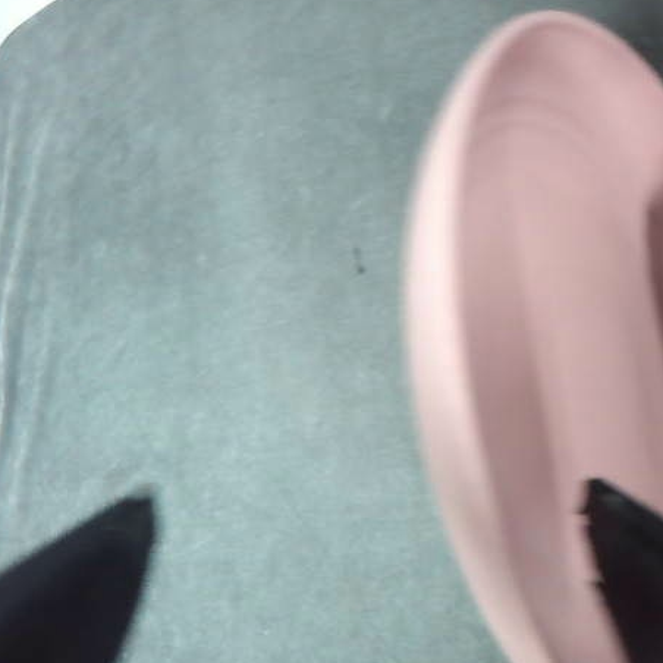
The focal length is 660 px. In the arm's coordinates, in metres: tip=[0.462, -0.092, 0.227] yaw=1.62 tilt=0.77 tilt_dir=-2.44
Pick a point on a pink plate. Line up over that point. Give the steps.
Pink plate: at (577, 333)
Going straight down, the gripper lands at: (495, 499)
Error right in the image ≈ 0.014 m
Error up in the image ≈ 0.052 m
Image right, in the arm's axes = (cos(yaw), sin(yaw)) = (cos(1.62), sin(1.62)) = (-0.049, 0.999)
Image up, in the arm's axes = (-sin(yaw), cos(yaw)) = (-0.999, -0.049)
Move = error right · image right + error up · image up = 0.014 · (-0.049, 0.999) + 0.052 · (-0.999, -0.049) = (-0.053, 0.011) m
Goal = tip + move = (0.462, -0.092) + (-0.053, 0.011) = (0.409, -0.081) m
Length of the move = √((-0.053)² + 0.011²) = 0.054 m
Lined up before moving (within 0.02 m)? 0.054 ≥ 0.02, so no
